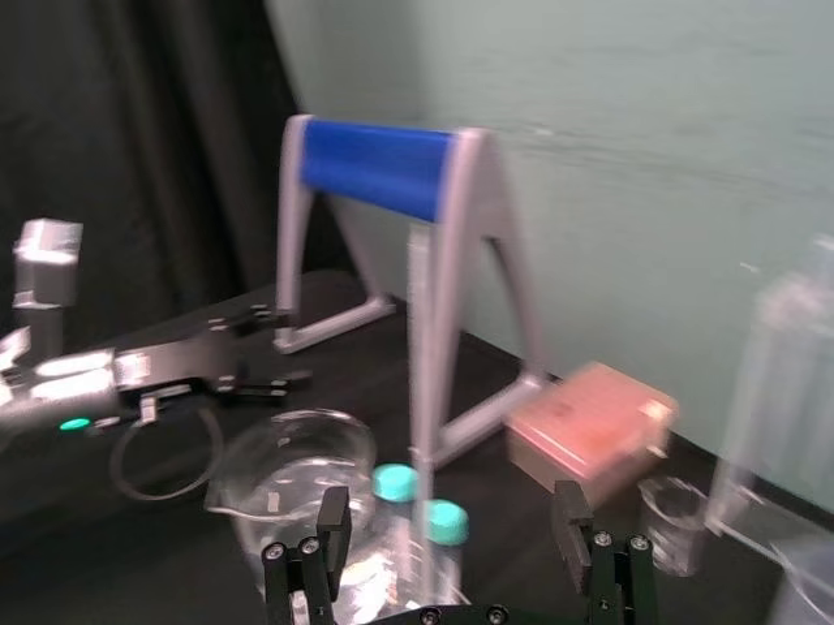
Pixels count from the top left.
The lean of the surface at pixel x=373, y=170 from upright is 14 deg.
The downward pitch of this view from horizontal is 27 deg.
